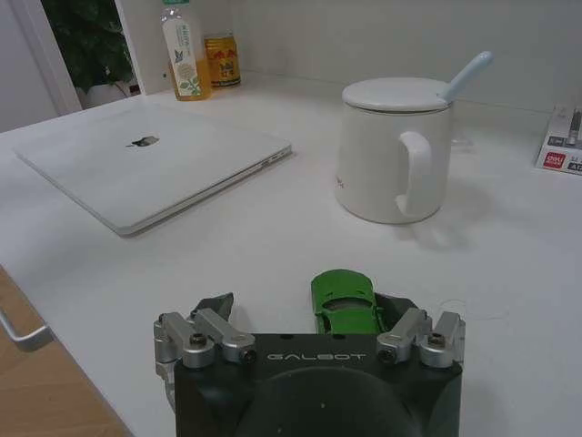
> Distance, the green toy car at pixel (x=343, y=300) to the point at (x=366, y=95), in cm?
Best guess: 15.2 cm.
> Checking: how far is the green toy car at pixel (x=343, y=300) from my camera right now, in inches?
Depth: 7.8 in.
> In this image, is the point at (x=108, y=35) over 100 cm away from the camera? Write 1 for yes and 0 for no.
1
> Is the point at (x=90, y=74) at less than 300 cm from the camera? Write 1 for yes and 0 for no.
1
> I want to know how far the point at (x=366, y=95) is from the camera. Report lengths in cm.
Somewhere near 25.9 cm.
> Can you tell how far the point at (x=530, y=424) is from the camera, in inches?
About 6.2 in from the camera.
